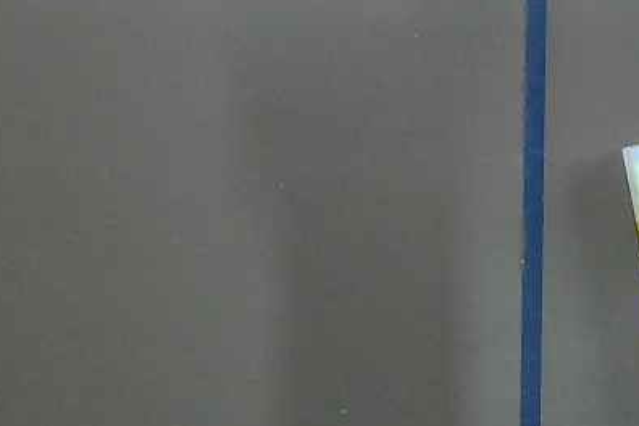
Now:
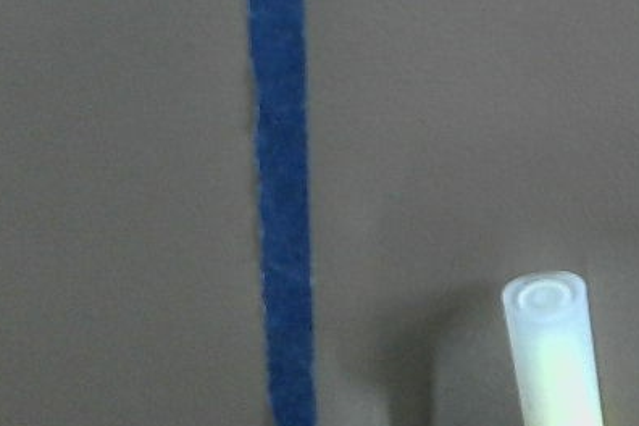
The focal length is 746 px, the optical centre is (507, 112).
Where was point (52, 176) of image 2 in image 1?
[444, 115]
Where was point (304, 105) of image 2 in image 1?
[543, 79]
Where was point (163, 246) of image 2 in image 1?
[485, 142]
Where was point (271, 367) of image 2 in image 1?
[525, 196]
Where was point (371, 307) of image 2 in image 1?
[568, 164]
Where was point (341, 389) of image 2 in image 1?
[554, 206]
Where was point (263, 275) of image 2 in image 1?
[524, 152]
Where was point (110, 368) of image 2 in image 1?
[456, 202]
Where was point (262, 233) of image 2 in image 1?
[525, 133]
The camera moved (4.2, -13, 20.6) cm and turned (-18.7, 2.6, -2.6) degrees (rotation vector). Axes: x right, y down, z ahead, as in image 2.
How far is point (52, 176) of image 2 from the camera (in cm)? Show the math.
Same point in image 1: (444, 115)
Lens distortion: small
With the camera's turn undone = (444, 115) rotated by (18.7, -2.6, 2.6) degrees = (411, -142)
Shift in x = 411 - 52 = 359 px
Pixels from centre = 411 - 507 = -96 px
Depth = (focal length × move right - pixels from centre × move ahead) / shift = (746 × 4.2 - (-96) × 20.6) / 359 = (3133.2 - (-1977.6)) / 359 = 5110.8 / 359 = 14.2 cm
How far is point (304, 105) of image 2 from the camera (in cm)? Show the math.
Same point in image 1: (543, 79)
Lens distortion: small
With the camera's turn undone = (543, 79) rotated by (18.7, -2.6, 2.6) degrees = (518, -177)
Shift in y = -177 - 105 = -282 px
Pixels from centre = -177 - 112 = -289 px
Depth = (focal length × move down - pixels from centre × move ahead) / shift = (746 × (-13) - (-289) × 20.6) / (-282) = (-9698 - (-5953.4)) / (-282) = -3744.6 / (-282) = 13.3 cm
